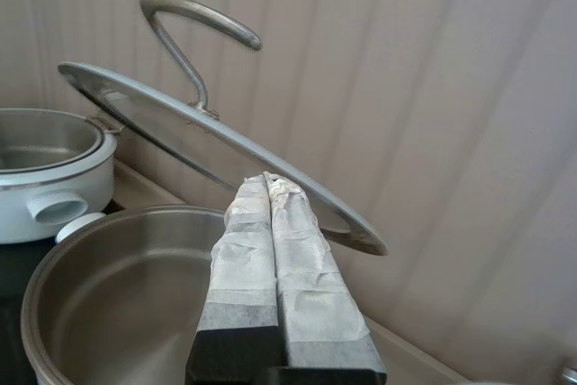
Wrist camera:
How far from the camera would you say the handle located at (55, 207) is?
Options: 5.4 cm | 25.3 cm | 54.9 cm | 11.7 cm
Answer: 54.9 cm
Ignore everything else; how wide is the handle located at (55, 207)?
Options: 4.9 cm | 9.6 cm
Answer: 4.9 cm
